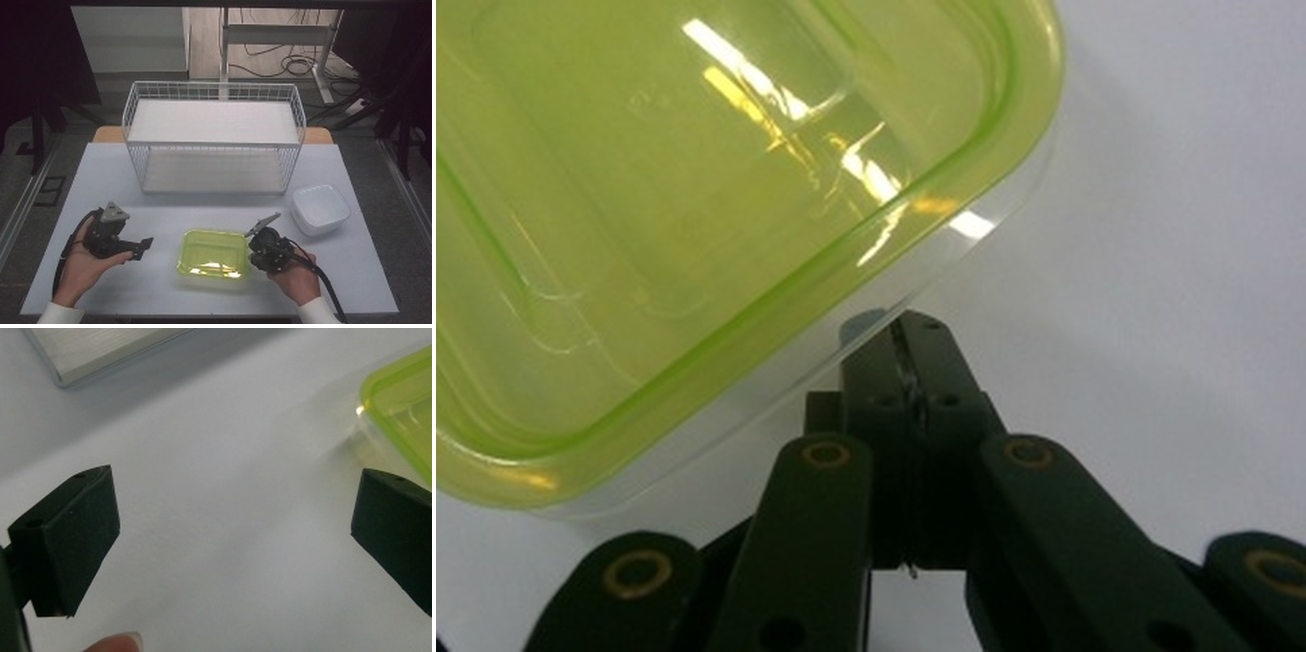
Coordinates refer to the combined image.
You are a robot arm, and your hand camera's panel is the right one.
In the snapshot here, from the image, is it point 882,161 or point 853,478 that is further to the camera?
point 882,161

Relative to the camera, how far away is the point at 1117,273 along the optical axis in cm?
13.5

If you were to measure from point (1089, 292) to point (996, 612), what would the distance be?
8.5 centimetres

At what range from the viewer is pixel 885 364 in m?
0.090

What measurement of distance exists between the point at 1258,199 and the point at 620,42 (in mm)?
152

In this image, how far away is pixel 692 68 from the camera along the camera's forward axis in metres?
0.136

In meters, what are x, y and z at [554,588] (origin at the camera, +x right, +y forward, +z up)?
(-0.071, 0.128, -0.059)

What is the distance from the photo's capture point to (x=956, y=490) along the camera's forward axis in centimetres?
7.7

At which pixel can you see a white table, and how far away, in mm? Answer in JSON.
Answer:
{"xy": [1242, 270], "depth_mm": 136}

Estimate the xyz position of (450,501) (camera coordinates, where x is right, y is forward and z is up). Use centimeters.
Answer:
(-9.3, 12.5, -3.9)

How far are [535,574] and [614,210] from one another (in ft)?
0.275

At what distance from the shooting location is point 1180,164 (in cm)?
13.8

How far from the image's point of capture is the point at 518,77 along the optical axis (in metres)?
0.133

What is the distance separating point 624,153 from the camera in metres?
0.132

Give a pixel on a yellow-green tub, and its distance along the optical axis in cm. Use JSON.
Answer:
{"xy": [606, 205], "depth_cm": 13.0}

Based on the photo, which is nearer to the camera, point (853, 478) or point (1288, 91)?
point (853, 478)

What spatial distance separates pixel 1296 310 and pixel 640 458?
145mm

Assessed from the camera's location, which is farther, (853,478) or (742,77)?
(742,77)

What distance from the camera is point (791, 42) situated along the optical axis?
0.455ft
